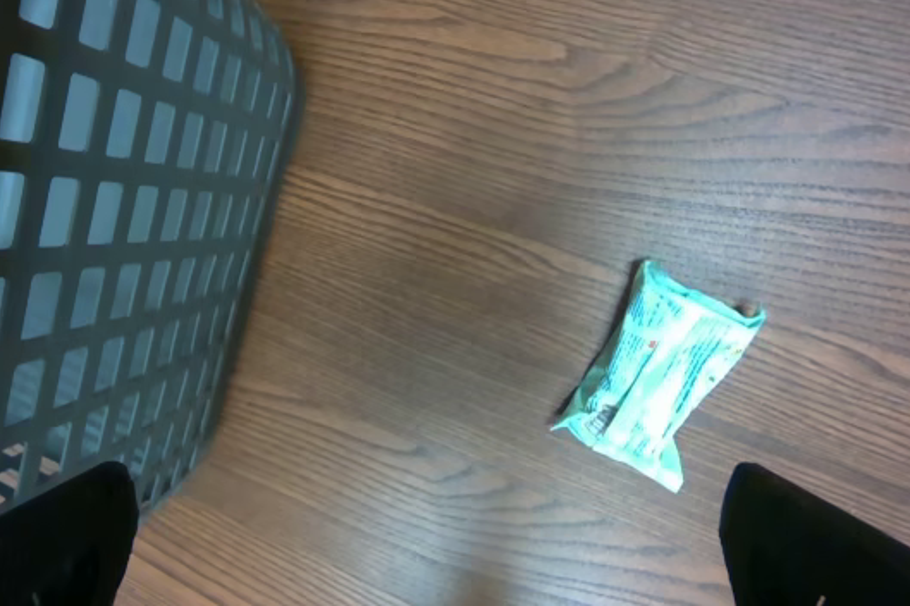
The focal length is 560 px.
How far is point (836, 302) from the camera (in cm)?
33.0
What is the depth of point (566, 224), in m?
0.363
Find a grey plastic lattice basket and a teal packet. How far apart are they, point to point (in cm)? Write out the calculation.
Grey plastic lattice basket: pixel (59, 293), depth ≈ 21.4 cm
Teal packet: pixel (682, 338), depth ≈ 33.9 cm
Difference in the image plane ≈ 30.0 cm
Depth difference = 33.9 - 21.4 = 12.5 cm
Total distance = sqrt(difference in the image plane^2 + depth difference^2) = sqrt(30.0^2 + 12.5^2) = 32.5 cm
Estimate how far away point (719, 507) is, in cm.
35.7
